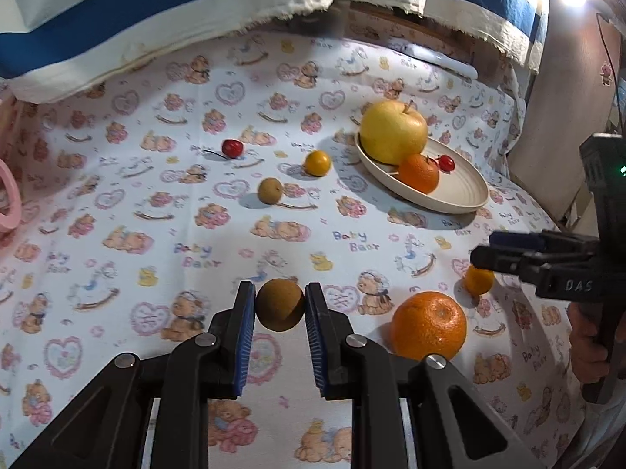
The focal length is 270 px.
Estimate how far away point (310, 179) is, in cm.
28.5
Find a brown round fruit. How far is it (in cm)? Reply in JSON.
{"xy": [269, 190], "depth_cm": 23.7}
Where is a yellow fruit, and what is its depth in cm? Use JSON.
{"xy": [392, 129], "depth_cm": 27.3}
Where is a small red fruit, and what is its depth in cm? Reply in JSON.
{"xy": [233, 147], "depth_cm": 29.3}
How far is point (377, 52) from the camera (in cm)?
28.3
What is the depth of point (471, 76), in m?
0.297
